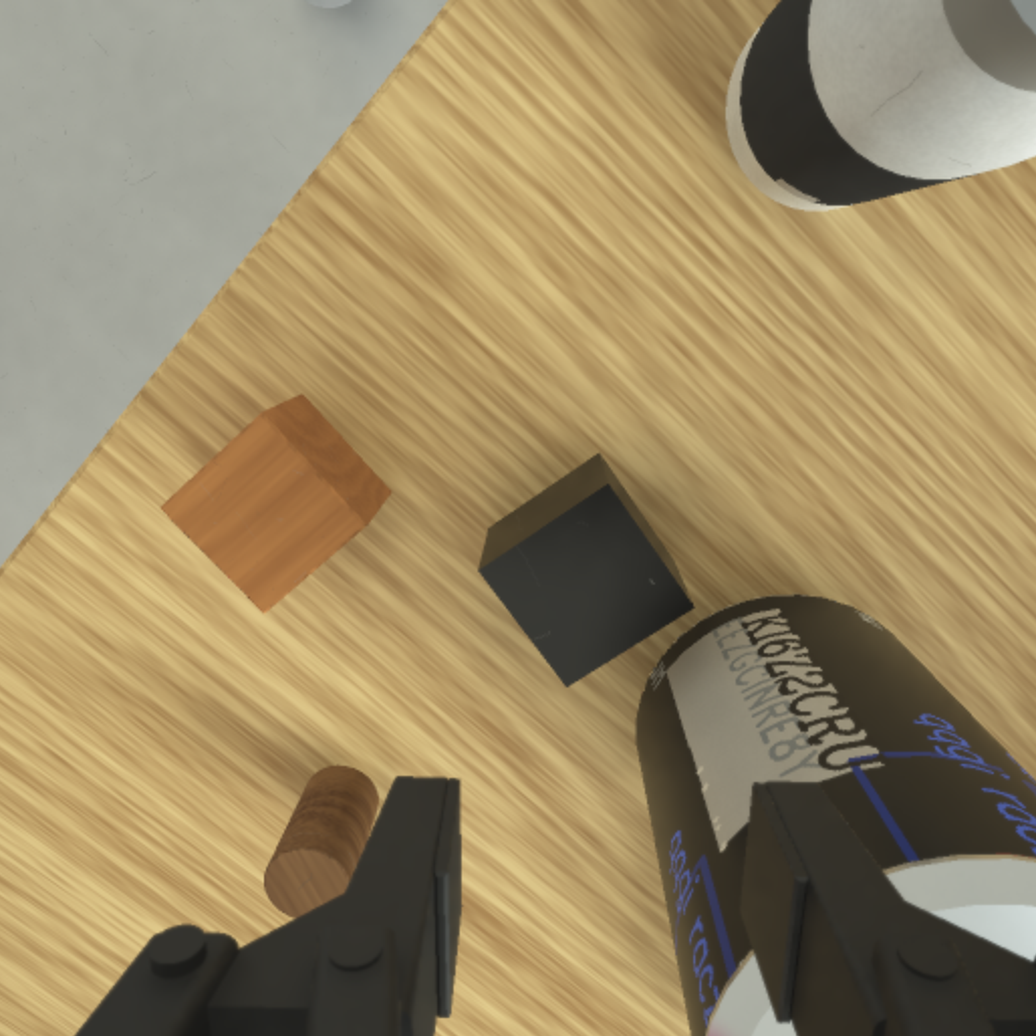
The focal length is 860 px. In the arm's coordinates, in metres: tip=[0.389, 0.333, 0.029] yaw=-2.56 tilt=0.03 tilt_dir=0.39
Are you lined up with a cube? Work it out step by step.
Cube: at (583, 571)
Where the gripper would land: (580, 603)
Error right in the picture ≈ 0.001 m
Error up in the picture ≈ 0.007 m
Picture right, in the arm's axes = (cos(yaw), sin(yaw)) = (cos(-2.56), sin(-2.56)) = (-0.836, -0.549)
Picture up, in the arm's axes = (-sin(yaw), cos(yaw)) = (0.549, -0.836)
Move = error right × picture right + error up × picture up = 0.001 × (-0.836, -0.549) + 0.007 × (0.549, -0.836) = (0.003, -0.006) m
Goal = tip + move = (0.389, 0.333) + (0.003, -0.006) = (0.392, 0.327) m
Distance to move = √(0.003² + (-0.006)²) = 0.007 m
Lined up (within 0.02 m)? 0.007 < 0.02, so yes
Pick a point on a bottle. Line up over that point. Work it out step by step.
Bottle: at (934, 87)
Where the gripper would land: (580, 603)
Error right in the picture ≈ 0.041 m
Error up in the picture ≈ 0.089 m
Picture right, in the arm's axes = (cos(yaw), sin(yaw)) = (cos(-2.56), sin(-2.56)) = (-0.836, -0.549)
Picture up, in the arm's axes = (-sin(yaw), cos(yaw)) = (0.549, -0.836)
Move = error right × picture right + error up × picture up = 0.041 × (-0.836, -0.549) + 0.089 × (0.549, -0.836) = (0.015, -0.097) m
Goal = tip + move = (0.389, 0.333) + (0.015, -0.097) = (0.404, 0.236) m
Distance to move = √(0.015² + (-0.097)²) = 0.098 m
Lined up before the move (within 0.02 m)? 0.098 ≥ 0.02, so no
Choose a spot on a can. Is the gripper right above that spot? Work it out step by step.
Can: at (895, 793)
Where the gripper would land: (580, 603)
Error right in the picture ≈ 0.046 m
Error up in the picture ≈ -0.009 m
Picture right, in the arm's axes = (cos(yaw), sin(yaw)) = (cos(-2.56), sin(-2.56)) = (-0.836, -0.549)
Picture up, in the arm's axes = (-sin(yaw), cos(yaw)) = (0.549, -0.836)
Move = error right × picture right + error up × picture up = 0.046 × (-0.836, -0.549) + (-0.009) × (0.549, -0.836) = (-0.043, -0.018) m
Goal = tip + move = (0.389, 0.333) + (-0.043, -0.018) = (0.346, 0.315) m
Distance to move = √((-0.043)² + (-0.018)²) = 0.047 m
Lined up (within 0.02 m)? 0.047 ≥ 0.02, so no
